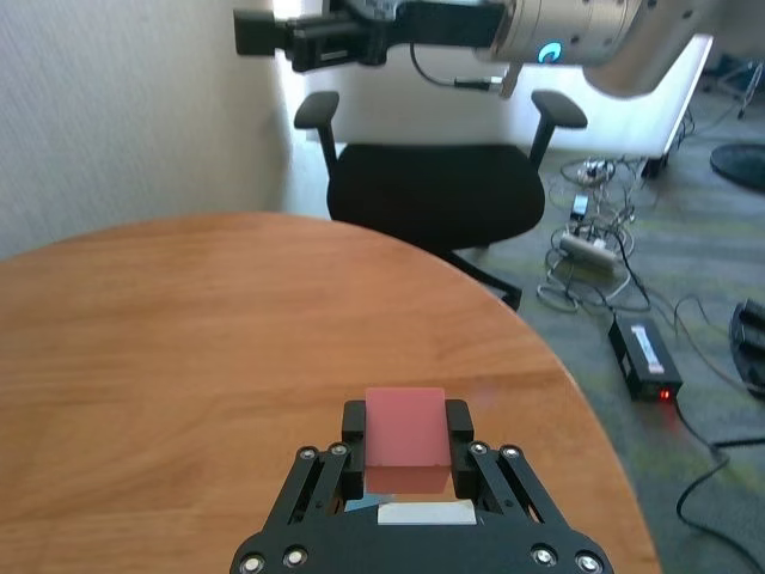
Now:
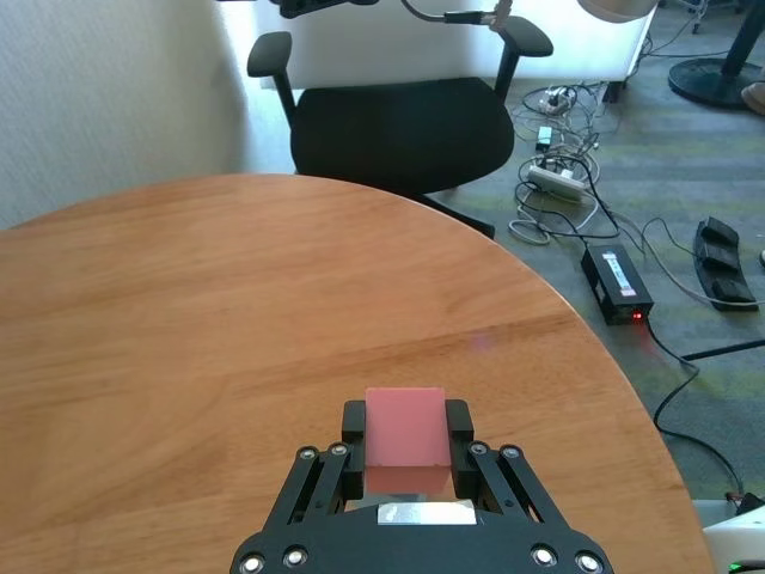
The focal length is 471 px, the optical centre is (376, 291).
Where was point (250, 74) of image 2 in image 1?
[296, 127]
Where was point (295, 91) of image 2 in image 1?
[338, 145]
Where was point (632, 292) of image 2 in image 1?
[661, 369]
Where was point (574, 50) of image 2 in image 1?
[610, 126]
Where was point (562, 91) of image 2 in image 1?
[600, 164]
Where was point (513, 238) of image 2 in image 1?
[540, 303]
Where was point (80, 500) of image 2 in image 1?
[60, 497]
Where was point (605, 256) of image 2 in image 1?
[633, 329]
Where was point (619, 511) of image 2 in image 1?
out of view
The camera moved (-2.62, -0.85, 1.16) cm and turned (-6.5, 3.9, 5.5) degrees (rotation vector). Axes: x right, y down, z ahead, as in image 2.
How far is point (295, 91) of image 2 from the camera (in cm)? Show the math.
Same point in image 1: (338, 145)
Lens distortion: small
Without the rotation = (338, 145) rotated by (6.5, -3.9, -5.5) degrees = (286, 89)
Parallax in x = 286 - 295 = -9 px, too small to triangulate
Depth: about 127.3 cm
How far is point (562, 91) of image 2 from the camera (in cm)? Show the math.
Same point in image 1: (600, 164)
Lens distortion: small
Without the rotation = (600, 164) rotated by (6.5, -3.9, -5.5) degrees = (554, 89)
Parallax in x = 554 - 562 = -8 px, too small to triangulate
Depth: about 204.0 cm
